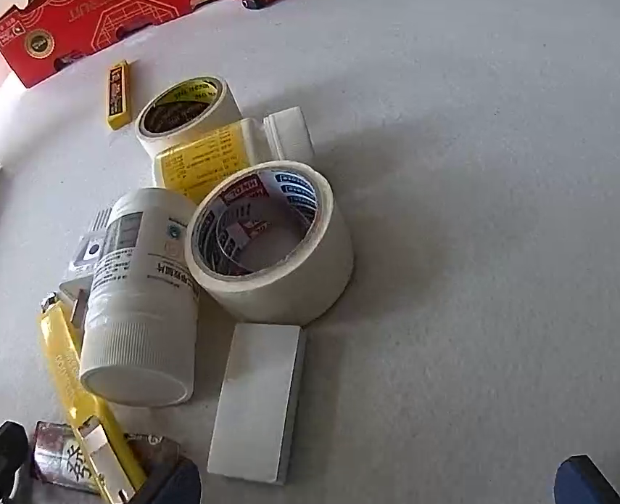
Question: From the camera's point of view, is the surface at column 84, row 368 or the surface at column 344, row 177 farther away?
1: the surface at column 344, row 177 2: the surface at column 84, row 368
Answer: 1

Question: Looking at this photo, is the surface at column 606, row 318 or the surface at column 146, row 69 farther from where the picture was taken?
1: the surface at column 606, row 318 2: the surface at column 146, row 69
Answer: 2

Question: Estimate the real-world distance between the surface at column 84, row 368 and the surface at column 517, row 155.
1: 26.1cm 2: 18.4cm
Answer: 2

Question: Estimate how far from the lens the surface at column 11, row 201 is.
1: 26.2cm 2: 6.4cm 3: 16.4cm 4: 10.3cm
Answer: 1

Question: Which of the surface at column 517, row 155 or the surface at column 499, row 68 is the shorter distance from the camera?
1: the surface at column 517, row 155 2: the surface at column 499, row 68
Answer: 1

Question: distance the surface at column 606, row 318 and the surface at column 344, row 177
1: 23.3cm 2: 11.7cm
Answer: 2

